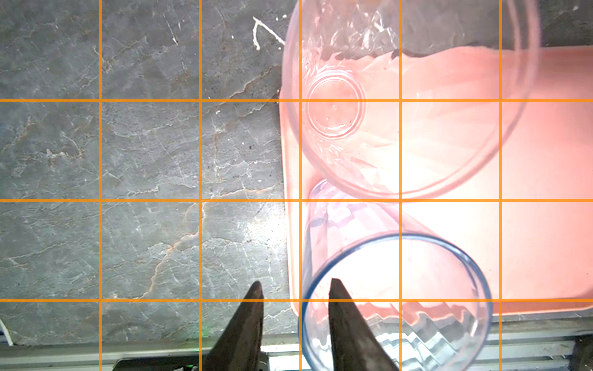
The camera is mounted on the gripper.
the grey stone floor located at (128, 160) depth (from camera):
21.6 centimeters.
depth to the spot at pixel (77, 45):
19.2 centimeters.
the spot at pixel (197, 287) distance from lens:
25.0 centimeters.
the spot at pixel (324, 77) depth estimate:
19.6 centimeters.
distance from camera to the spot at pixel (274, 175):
22.1 centimeters.
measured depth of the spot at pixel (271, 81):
20.0 centimeters.
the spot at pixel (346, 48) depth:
19.4 centimeters.
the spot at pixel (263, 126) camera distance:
21.0 centimeters.
